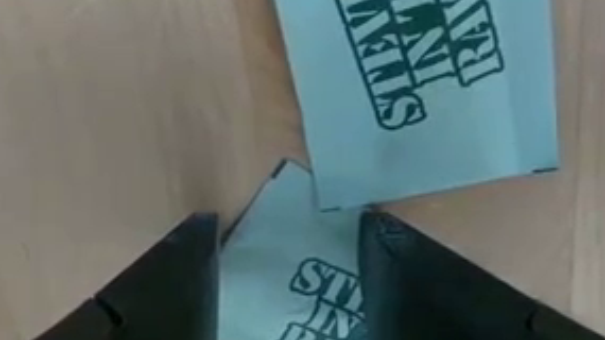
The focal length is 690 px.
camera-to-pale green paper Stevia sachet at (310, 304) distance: 11cm
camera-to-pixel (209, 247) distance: 9cm
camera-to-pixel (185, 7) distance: 9cm
